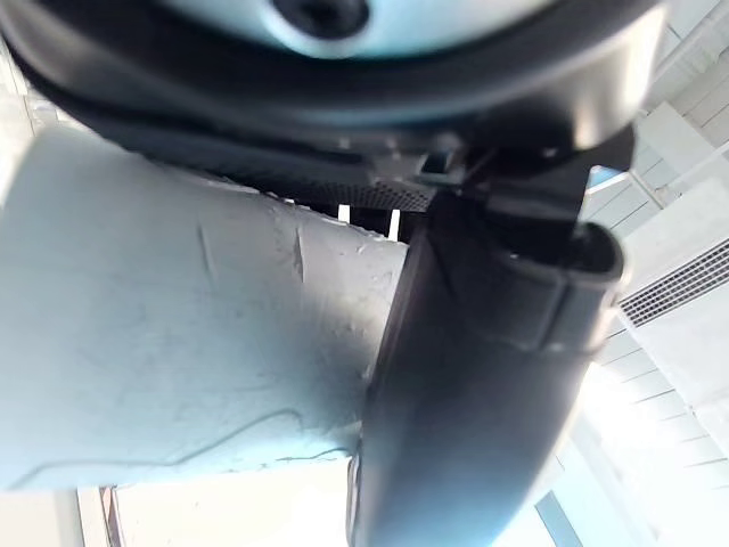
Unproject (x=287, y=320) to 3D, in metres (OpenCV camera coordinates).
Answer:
(-0.020, 0.008, 0.075)

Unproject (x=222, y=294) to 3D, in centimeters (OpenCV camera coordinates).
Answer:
(-3.1, 0.2, 6.8)

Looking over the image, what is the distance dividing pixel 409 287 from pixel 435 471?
1.32 inches

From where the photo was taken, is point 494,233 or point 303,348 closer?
point 494,233

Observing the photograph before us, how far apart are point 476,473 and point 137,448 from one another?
62mm

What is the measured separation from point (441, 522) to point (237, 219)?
7.2cm

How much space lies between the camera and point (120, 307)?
0.060 meters

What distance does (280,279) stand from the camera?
0.246 feet

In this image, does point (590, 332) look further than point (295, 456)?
No

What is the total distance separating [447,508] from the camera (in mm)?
65

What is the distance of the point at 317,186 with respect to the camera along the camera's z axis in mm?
69

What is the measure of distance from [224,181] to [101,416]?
0.160 ft

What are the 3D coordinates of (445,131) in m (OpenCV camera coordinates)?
(0.009, -0.021, 0.048)

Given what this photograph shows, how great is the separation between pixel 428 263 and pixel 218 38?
42mm

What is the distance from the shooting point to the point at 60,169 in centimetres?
5.9

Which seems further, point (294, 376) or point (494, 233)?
point (294, 376)

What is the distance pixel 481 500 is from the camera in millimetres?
63

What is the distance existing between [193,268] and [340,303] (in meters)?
0.032

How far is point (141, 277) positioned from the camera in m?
0.062

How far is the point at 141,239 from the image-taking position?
62mm

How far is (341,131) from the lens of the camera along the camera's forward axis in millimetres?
48
